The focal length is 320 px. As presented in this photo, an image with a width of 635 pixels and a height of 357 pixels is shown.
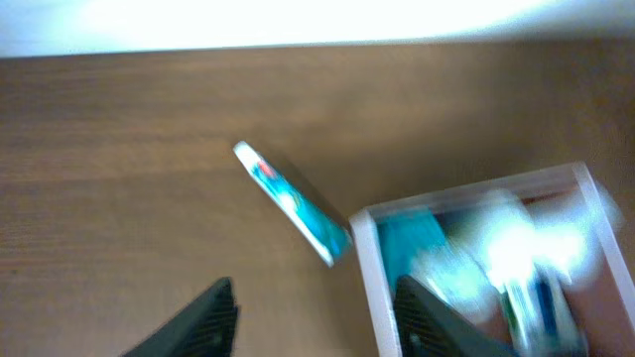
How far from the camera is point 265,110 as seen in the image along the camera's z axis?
366mm

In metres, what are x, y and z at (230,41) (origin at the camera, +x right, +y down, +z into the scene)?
(-0.104, -0.163, 0.378)

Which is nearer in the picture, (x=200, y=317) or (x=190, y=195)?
(x=200, y=317)

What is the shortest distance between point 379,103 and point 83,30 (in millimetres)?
331

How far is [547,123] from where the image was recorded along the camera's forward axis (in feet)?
1.239

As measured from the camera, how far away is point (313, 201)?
1.132ft

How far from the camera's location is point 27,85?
1.187 feet

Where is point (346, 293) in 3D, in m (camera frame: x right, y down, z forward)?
(0.028, 0.116, 0.329)

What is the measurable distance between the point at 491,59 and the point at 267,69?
27.4cm

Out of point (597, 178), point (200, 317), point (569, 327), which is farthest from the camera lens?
point (597, 178)

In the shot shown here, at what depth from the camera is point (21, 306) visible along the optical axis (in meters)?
0.313

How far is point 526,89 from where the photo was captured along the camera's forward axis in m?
0.386

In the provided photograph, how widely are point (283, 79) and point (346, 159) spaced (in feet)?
0.393

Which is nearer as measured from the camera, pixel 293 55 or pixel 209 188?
pixel 209 188

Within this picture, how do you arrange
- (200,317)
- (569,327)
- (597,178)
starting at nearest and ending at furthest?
1. (200,317)
2. (569,327)
3. (597,178)

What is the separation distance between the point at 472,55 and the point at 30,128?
51.8 centimetres

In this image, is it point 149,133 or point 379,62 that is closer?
point 149,133

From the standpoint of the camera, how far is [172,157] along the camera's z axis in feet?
1.151

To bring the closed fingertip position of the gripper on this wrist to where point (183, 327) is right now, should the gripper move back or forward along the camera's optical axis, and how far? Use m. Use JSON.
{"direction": "back", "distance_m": 0.031}

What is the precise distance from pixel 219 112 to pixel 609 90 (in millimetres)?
471

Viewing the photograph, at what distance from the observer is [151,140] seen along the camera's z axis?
0.354 m

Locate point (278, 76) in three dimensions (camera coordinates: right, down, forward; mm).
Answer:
(-47, -120, 376)

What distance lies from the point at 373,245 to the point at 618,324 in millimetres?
219

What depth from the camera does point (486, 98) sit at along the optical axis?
38.1cm

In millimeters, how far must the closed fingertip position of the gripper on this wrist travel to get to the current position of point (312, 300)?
247

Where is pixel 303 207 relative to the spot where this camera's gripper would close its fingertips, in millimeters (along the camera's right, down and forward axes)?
(-15, -5, 230)

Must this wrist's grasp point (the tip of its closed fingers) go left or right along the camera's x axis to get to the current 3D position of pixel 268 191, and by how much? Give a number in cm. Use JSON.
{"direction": "left", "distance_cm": 5.3}
